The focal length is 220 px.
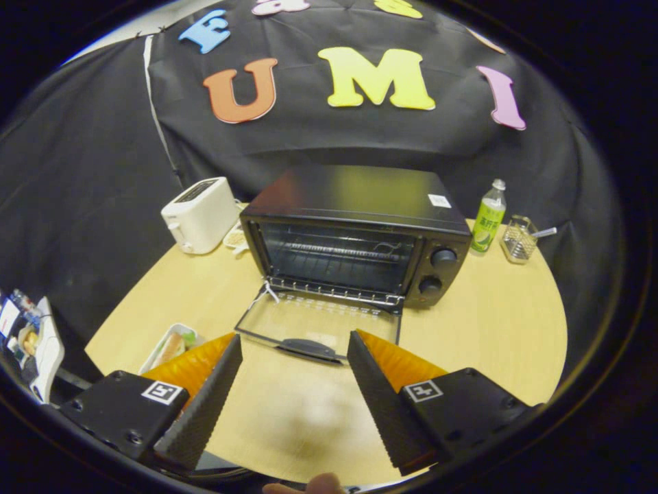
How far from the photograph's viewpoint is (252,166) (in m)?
0.714

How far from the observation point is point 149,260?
0.817 m

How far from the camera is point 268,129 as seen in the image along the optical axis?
62.3cm

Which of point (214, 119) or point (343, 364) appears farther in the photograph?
point (214, 119)

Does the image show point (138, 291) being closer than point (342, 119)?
Yes

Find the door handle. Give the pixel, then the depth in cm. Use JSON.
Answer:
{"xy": [308, 348], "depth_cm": 30.2}

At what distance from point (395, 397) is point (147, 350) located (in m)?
0.455

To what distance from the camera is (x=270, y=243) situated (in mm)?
368

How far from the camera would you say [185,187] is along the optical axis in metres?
0.802

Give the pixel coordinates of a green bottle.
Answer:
(489, 217)

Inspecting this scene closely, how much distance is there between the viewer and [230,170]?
72.4cm

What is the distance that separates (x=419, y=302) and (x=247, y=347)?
0.295 meters

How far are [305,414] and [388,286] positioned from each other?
26.7 cm

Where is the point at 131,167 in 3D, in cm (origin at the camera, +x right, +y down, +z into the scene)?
(-82.6, -40.9, 59.5)

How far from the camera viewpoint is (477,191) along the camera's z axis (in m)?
0.619

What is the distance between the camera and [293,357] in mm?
300

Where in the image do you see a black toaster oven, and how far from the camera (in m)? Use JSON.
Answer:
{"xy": [359, 226], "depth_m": 0.268}

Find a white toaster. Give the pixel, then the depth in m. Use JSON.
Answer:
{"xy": [199, 213], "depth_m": 0.451}

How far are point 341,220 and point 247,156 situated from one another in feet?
2.019

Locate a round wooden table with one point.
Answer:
(489,330)

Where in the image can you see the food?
(173, 347)

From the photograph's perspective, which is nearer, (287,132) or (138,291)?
(138,291)

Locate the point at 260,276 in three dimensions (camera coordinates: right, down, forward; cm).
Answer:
(-14.6, 7.3, 45.1)
